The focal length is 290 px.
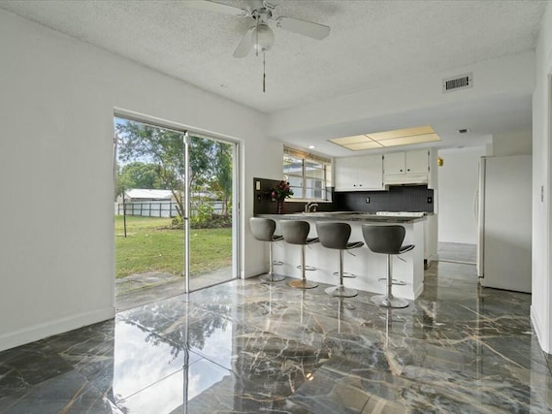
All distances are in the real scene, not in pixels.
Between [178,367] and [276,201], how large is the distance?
3.33 meters

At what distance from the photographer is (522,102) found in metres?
3.22

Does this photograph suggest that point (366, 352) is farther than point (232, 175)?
No

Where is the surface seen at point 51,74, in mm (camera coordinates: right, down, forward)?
(-1950, -1155, 2434)

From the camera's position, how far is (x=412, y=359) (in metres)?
2.10

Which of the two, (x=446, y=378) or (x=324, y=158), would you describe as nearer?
(x=446, y=378)

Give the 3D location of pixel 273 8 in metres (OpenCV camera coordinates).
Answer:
(-0.03, -1.52, 2.20)

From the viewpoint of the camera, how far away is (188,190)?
3.69 m

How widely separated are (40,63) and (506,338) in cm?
453

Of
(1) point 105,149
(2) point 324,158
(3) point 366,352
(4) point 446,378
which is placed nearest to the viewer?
(4) point 446,378

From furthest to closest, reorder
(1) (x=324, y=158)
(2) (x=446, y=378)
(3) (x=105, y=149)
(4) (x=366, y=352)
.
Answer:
1. (1) (x=324, y=158)
2. (3) (x=105, y=149)
3. (4) (x=366, y=352)
4. (2) (x=446, y=378)

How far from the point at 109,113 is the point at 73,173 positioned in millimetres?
695

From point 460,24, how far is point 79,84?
11.1 feet

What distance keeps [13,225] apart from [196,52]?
7.24ft

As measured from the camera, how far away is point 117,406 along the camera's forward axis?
1561 mm

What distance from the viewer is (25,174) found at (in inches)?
90.0

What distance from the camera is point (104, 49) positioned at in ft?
9.03

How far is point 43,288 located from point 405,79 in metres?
4.30

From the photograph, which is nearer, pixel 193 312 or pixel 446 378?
pixel 446 378

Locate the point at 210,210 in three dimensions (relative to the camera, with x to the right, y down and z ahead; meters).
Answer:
(-0.94, 0.05, 4.03)

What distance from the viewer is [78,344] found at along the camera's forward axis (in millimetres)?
2272

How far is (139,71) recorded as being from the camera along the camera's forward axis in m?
3.04

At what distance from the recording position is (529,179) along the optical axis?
3663 millimetres
